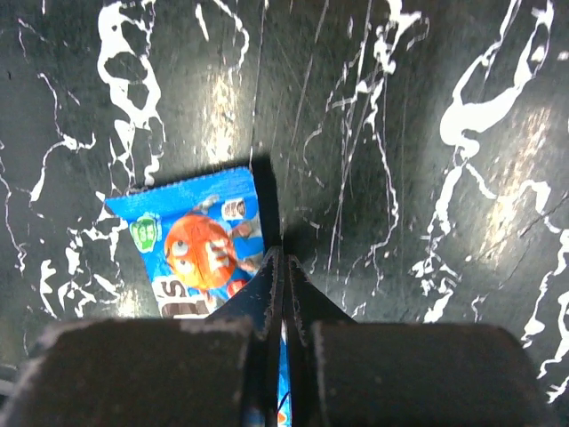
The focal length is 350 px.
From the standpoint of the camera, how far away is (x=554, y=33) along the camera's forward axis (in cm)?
10.6

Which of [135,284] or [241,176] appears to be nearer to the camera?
[241,176]

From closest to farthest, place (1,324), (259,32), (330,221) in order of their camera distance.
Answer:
1. (259,32)
2. (330,221)
3. (1,324)

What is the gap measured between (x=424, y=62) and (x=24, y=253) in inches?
7.97

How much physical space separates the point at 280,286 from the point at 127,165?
8.6cm

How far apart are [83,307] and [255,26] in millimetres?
163

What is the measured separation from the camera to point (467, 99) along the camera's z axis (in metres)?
0.12

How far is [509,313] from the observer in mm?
143

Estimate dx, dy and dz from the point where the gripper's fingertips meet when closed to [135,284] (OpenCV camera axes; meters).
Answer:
(-0.073, 0.014, 0.022)

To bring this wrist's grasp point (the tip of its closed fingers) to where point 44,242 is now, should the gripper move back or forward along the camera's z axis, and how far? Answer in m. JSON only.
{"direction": "forward", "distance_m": 0.022}

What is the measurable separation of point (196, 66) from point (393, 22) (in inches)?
2.77

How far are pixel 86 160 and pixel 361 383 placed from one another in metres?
0.15

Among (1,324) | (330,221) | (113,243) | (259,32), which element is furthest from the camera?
(1,324)

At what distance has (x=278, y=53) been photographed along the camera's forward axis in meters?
0.12

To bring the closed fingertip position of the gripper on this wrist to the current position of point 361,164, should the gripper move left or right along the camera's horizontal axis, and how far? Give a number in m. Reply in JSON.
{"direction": "right", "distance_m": 0.029}

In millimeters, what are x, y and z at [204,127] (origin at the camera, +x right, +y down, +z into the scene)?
(-33, -35, 136)

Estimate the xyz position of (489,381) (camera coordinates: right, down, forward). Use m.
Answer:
(0.018, 0.015, 0.031)

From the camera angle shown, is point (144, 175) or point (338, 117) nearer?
point (338, 117)

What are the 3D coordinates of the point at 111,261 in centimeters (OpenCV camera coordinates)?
(-8.6, 2.1, 16.8)

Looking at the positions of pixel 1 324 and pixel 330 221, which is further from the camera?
pixel 1 324

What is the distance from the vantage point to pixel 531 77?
111mm

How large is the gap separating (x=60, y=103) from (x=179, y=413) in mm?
152

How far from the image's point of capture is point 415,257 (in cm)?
14.1

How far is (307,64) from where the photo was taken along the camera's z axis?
0.12 meters

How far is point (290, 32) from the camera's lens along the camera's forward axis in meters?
0.12

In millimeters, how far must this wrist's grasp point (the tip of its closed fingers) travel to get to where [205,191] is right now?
45

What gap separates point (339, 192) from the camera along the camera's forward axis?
136 mm
